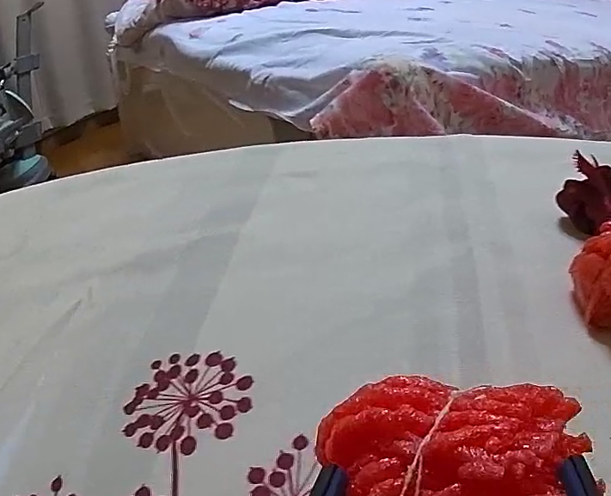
distance from camera to pixel (485, 278) - 9.6 inches.
pixel (563, 225)–pixel (397, 476) distance - 8.8 inches.
lens-to-pixel (397, 476) distance - 4.1 inches.
sensor-to-pixel (417, 123) distance - 21.6 inches.
distance to pixel (490, 100) minus distance to pixel (233, 370) - 15.8 inches.
